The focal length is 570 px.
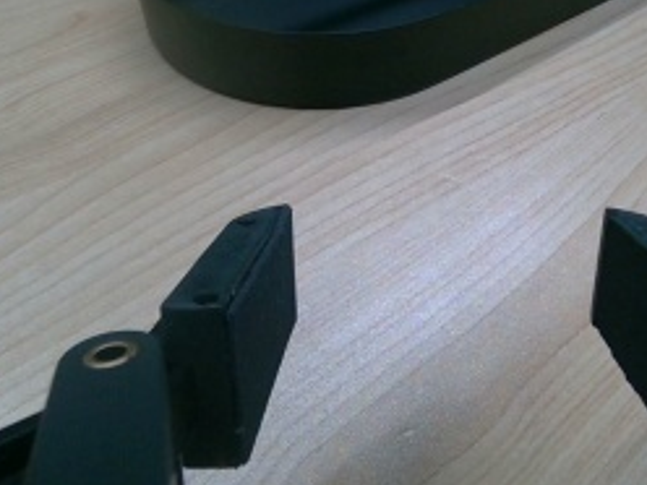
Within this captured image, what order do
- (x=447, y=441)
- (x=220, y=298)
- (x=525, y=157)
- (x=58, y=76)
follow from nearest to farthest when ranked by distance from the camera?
(x=220, y=298), (x=447, y=441), (x=525, y=157), (x=58, y=76)

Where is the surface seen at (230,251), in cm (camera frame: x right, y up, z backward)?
(-1.3, -0.1, -8.5)

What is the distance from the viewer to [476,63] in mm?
216

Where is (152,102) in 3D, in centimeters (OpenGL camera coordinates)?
(-6.1, 5.1, -21.1)

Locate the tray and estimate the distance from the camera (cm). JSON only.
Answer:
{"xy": [335, 61], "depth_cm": 19.0}

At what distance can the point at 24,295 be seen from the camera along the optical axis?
162mm

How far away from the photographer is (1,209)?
18.1cm

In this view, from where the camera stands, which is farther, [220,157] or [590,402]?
[220,157]

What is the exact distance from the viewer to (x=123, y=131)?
0.20m

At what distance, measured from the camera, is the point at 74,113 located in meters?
0.21

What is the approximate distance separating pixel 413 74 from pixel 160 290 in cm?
11.5

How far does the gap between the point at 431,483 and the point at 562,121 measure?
136 millimetres

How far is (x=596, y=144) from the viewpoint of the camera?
0.614ft

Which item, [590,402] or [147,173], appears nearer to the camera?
[590,402]

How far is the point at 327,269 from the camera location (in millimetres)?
161

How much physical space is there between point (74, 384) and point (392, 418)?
84 millimetres

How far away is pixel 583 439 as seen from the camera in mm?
127

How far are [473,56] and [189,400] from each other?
0.600ft
